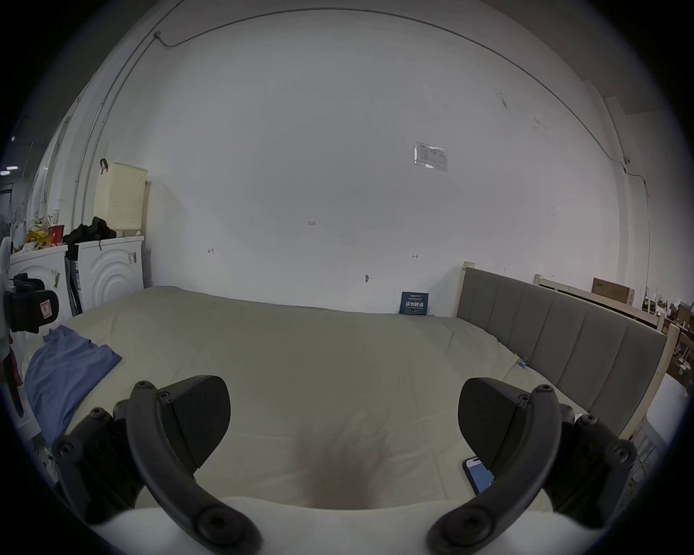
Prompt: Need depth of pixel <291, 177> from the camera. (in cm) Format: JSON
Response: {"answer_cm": 104.4}

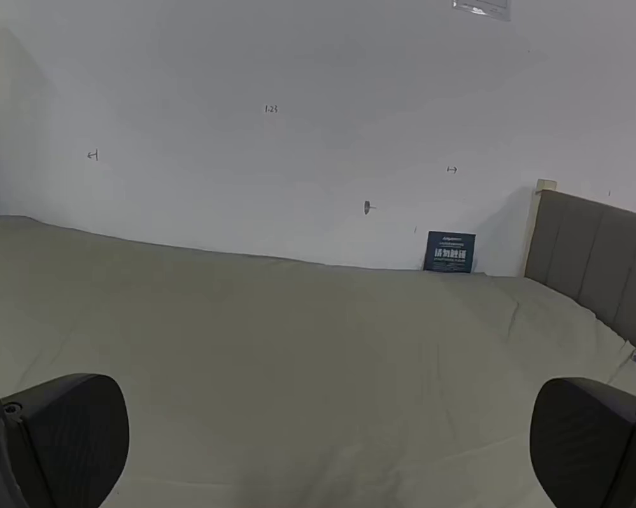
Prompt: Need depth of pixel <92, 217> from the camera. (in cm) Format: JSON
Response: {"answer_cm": 115.7}

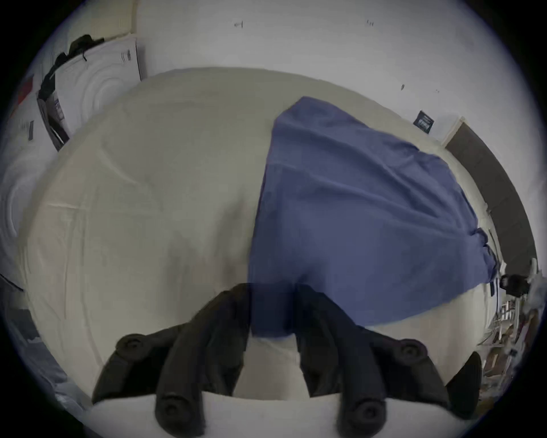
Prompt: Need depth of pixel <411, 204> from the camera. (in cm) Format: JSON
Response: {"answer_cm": 20.3}

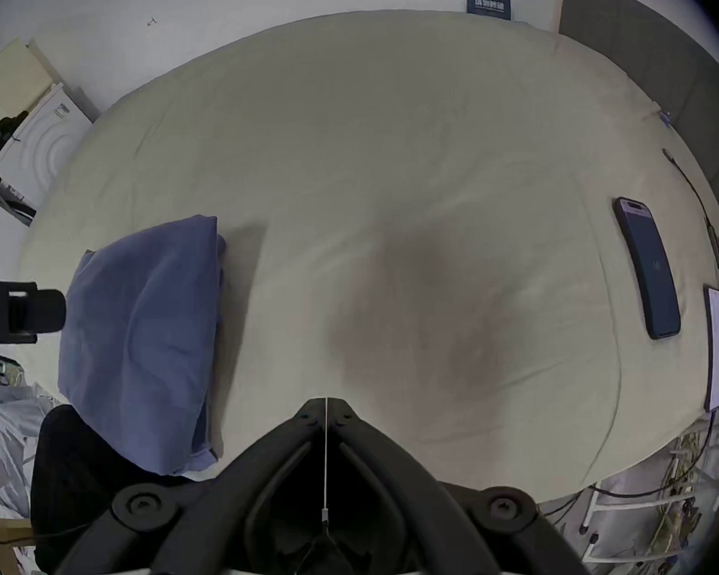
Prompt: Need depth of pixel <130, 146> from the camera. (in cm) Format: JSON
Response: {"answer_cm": 33.4}

